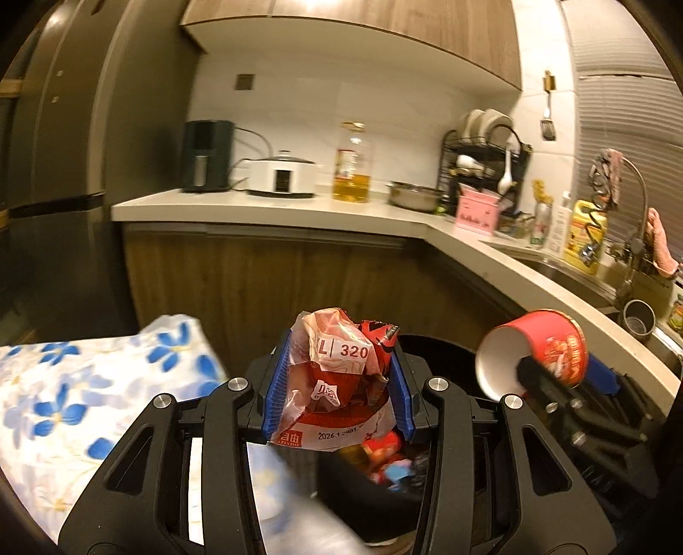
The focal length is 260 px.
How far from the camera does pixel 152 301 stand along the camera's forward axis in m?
0.706

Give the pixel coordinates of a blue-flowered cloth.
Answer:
(86,392)

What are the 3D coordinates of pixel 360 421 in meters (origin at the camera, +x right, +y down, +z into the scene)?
(0.011, 0.073, 0.112)

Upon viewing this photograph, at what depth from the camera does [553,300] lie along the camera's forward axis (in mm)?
284

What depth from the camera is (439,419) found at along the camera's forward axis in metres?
0.065

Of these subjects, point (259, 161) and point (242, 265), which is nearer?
point (242, 265)

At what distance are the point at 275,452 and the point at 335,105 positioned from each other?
1291mm

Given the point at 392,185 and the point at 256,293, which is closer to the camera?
the point at 256,293

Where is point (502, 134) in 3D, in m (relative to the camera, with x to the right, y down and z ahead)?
(0.709, -0.593, 0.845)

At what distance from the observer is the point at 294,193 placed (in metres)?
0.897

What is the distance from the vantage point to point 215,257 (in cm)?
69.3

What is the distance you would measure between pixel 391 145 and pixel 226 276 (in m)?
0.981

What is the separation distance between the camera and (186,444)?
2.37 inches

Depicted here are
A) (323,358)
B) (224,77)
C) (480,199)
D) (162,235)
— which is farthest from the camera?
(224,77)

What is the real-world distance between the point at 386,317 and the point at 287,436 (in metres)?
0.777

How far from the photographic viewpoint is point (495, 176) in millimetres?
890

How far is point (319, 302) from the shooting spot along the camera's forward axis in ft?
2.607

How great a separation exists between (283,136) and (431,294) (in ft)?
3.078
